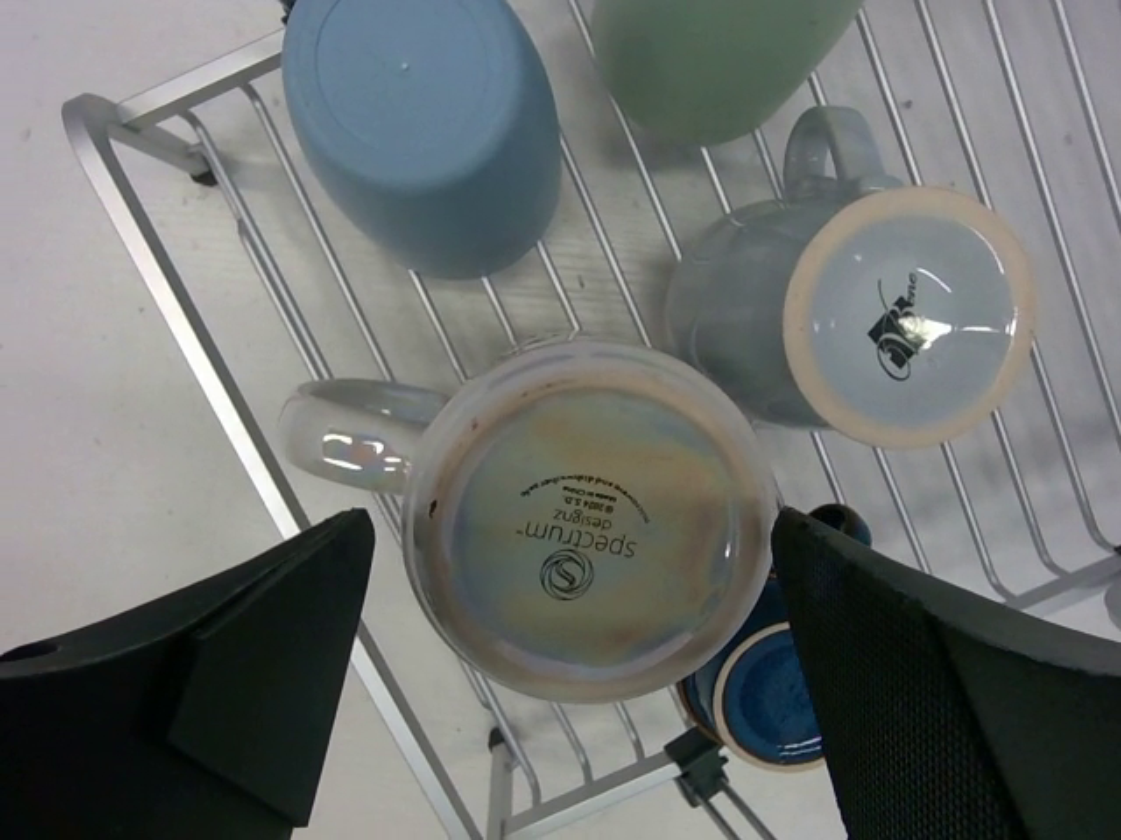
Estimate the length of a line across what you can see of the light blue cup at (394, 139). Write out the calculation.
Actual size ≈ 6.2 cm
Edge pixels: (298, 139), (557, 139)
Size in pixels = 557 − 298 = 259 px
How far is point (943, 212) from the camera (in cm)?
16.8
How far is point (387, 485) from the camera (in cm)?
17.2
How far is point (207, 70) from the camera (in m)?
0.22
